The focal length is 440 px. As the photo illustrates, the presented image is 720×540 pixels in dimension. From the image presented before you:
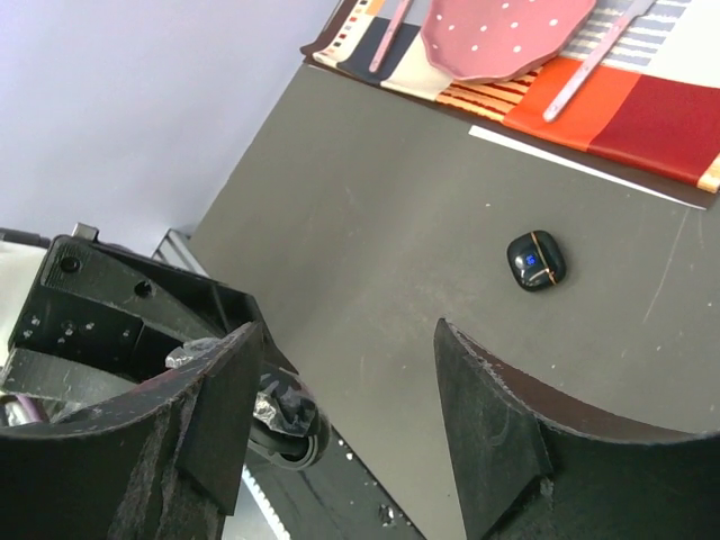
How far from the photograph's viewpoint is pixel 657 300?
1.133ft

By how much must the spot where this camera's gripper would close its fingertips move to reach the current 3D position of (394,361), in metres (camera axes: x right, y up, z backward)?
(0.039, -0.071, -0.307)

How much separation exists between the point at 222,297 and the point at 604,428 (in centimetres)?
20.6

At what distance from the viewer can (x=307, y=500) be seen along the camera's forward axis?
0.46 metres

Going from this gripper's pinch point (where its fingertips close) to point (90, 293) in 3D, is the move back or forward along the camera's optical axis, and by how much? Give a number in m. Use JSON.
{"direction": "forward", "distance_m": 0.049}

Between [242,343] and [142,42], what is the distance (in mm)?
613

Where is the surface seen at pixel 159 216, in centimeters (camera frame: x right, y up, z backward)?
(-33.0, 9.4, -72.1)

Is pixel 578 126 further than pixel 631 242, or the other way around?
pixel 578 126

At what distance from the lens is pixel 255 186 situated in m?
0.66

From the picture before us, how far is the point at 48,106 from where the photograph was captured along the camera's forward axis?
549mm

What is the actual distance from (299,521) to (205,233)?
43.9 cm

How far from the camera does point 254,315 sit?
24.4cm

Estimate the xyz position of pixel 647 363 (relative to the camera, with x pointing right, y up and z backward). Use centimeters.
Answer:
(22.3, -7.0, -33.8)

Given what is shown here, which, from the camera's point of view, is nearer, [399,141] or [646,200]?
[646,200]

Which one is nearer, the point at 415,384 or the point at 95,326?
the point at 95,326

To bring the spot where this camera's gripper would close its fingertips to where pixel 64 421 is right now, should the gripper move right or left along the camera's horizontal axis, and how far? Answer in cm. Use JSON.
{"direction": "left", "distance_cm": 4.4}

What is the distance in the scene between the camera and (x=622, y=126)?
38.9cm

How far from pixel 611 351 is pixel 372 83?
1.398 ft

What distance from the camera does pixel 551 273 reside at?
375mm

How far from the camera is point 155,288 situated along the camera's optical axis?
0.666ft

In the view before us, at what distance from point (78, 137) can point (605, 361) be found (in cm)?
67.4

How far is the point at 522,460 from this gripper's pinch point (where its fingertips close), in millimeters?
84

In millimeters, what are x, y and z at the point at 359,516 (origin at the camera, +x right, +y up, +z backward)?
(0, -237, -427)

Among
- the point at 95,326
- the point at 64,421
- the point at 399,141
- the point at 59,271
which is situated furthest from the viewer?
the point at 399,141

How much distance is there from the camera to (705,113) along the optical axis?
0.35 metres

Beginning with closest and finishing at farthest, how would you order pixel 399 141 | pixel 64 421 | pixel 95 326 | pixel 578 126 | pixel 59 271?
pixel 64 421, pixel 59 271, pixel 95 326, pixel 578 126, pixel 399 141
